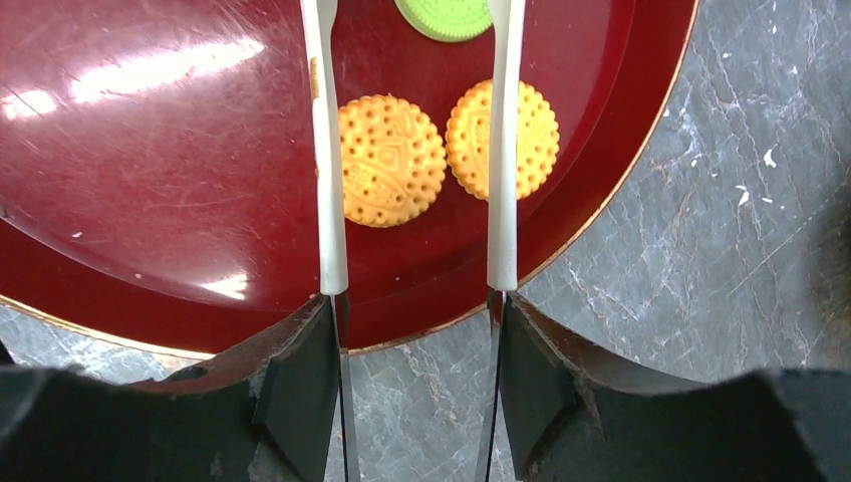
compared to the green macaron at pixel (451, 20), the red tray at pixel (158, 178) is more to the left in this shot.
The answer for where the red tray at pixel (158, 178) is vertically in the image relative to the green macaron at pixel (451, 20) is down.
